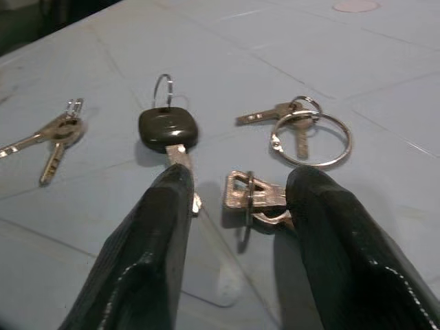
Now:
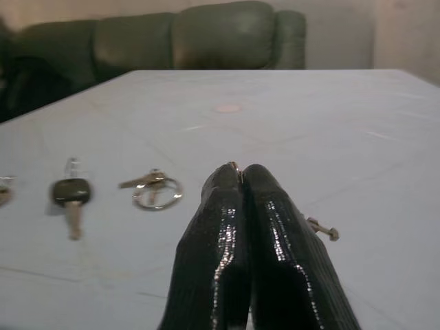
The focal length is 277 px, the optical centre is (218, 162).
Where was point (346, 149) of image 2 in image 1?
out of view
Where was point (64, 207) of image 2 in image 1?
[164, 154]
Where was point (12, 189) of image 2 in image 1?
[83, 118]
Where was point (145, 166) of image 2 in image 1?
[268, 91]
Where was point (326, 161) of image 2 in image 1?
out of view
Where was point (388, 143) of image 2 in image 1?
out of view
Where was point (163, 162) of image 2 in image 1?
[294, 85]
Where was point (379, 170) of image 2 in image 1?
out of view
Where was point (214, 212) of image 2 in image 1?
on the gripper
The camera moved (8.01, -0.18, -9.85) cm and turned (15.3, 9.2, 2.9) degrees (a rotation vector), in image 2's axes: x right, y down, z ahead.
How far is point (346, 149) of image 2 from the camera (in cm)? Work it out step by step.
In image 1: out of view, so can't triangulate
Depth ≈ 30.4 cm
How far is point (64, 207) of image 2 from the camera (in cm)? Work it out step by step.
In image 1: (164, 154)
Lens distortion: small
Corrected for the turn = (164, 154) rotated by (-15.3, -9.2, -2.9) degrees = (115, 235)
Disparity in x = 115 - 64 = 51 px
Pixels from centre = 115 - 218 = -103 px
Depth = (focal length * move right - pixels from centre * move ahead) / disparity = (277 * 8.01 - (-103) * (-9.85)) / 51 = (2218.77 - 1014.55) / 51 = 1204.22 / 51 = 23.6 cm
